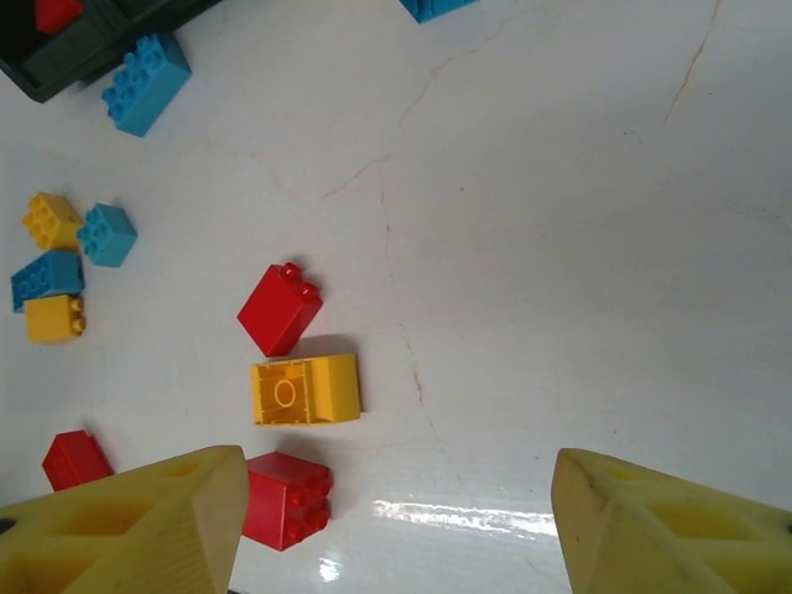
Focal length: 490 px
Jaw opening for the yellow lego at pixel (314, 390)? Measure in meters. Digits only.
0.031
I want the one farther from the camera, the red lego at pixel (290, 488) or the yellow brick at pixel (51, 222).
yellow brick
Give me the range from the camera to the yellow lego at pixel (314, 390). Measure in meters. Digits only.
0.229
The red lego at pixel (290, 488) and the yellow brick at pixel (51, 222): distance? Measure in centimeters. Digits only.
29.3
